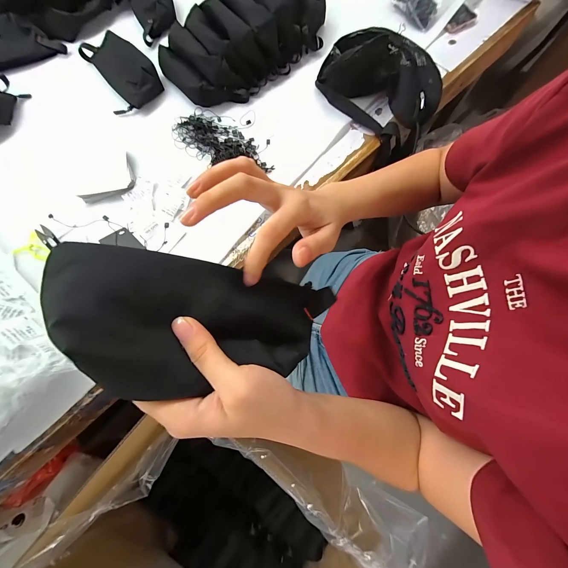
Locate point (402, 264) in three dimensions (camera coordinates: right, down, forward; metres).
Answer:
(0.151, -0.025, 0.317)

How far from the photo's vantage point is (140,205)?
0.463 m

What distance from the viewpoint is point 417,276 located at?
244mm

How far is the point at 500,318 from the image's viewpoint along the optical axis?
0.186m

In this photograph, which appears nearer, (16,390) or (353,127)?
(16,390)

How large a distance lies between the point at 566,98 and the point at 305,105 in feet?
1.543

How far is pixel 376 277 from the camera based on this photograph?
33.7 cm

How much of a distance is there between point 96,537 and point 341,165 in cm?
110.2

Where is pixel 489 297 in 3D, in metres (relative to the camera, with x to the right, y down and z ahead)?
(0.164, 0.010, 0.198)

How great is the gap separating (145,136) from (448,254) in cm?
58.6

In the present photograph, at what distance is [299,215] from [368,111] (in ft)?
1.582

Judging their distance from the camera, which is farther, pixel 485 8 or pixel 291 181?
pixel 485 8

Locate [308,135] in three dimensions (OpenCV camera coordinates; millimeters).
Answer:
(50, -309, 516)

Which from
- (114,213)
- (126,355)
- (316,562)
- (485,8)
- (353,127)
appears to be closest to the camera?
(126,355)

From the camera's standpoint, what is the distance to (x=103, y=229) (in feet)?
1.493

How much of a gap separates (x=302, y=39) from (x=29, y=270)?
2.314 ft

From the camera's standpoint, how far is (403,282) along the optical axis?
259 mm

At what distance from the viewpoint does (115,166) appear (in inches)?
19.26

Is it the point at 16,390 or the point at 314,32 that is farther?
the point at 314,32

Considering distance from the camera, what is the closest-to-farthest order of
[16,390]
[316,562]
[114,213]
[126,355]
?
[126,355]
[16,390]
[114,213]
[316,562]

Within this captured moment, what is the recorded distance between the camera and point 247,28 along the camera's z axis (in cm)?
46.9

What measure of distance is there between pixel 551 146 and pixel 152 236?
1.675ft

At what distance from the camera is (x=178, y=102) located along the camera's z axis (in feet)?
1.737
